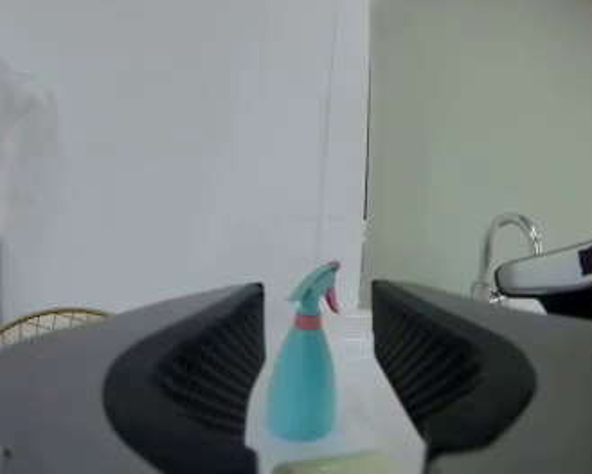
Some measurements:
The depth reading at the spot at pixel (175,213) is 60.2 cm.
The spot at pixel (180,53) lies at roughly 58.4 cm from the camera.
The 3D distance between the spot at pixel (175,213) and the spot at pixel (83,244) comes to 27.6 cm.
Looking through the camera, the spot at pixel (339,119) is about 57.0 cm away.
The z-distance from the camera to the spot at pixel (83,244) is 62.0 cm.
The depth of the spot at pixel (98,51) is 59.9 cm.
